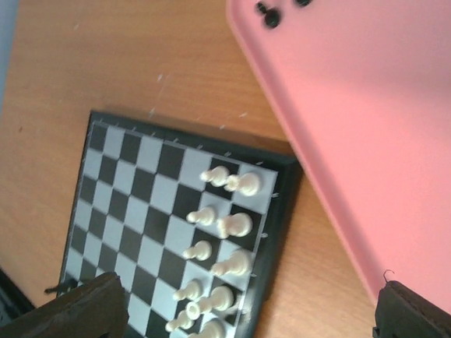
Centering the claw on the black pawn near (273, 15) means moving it 0.014 meters right and 0.090 meters up.
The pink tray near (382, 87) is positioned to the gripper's right.
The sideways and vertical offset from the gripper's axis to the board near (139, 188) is 0.117 meters left and 0.065 meters down.
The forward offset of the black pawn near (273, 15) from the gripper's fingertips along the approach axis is 0.206 meters.
